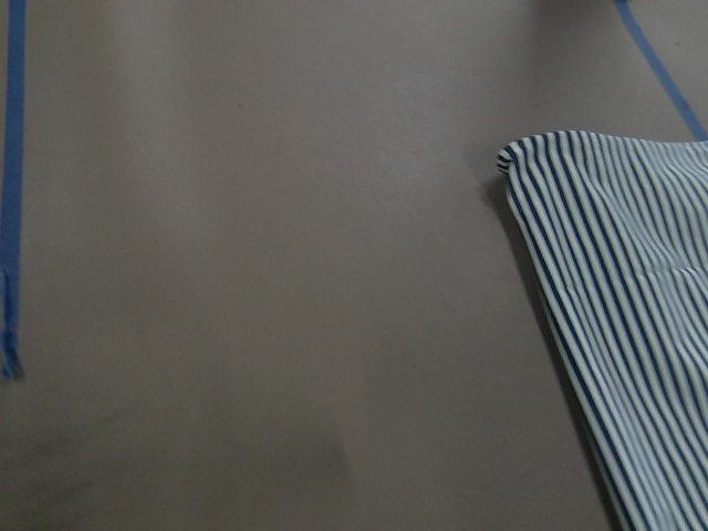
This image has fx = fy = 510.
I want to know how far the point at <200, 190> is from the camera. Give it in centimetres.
It's roughly 27.2 cm from the lens.

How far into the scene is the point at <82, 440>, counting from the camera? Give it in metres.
About 0.216 m.

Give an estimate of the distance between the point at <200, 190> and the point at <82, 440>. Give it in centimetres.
Around 13.1 cm.

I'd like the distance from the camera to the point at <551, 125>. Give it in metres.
Looks like 0.304 m.

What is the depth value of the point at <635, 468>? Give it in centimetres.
22.4 cm, roughly.

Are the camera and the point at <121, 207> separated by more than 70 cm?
No.

